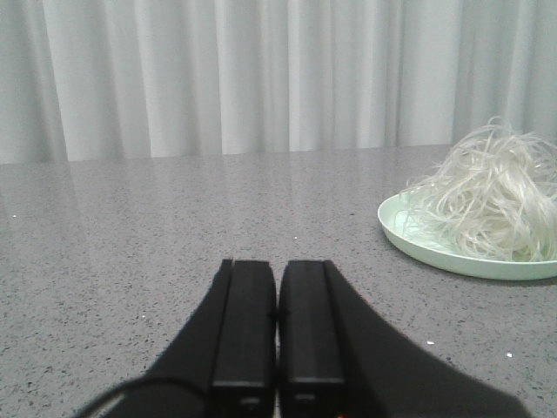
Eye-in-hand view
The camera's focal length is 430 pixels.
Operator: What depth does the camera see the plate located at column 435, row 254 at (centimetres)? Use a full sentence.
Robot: The plate located at column 435, row 254 appears at a camera distance of 33.9cm.
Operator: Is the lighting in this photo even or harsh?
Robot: The lighting is soft and fairly even, with no harsh glare.
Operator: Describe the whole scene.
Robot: A speckled grey surface stretches back to a pale, curtain-like backdrop with vertical folds. On the right, a light green plate holds a tangled pile of thin, translucent whitish strands. Two black gripper fingers reach in from the bottom of the view, side by side.
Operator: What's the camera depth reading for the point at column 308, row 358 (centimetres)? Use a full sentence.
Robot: The point at column 308, row 358 has a depth from the camera of 8.1cm.
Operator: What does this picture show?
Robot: It shows a pale green plate heaped with thin, whitish noodle-like strands on a speckled grey surface, with black gripper fingers in the foreground.
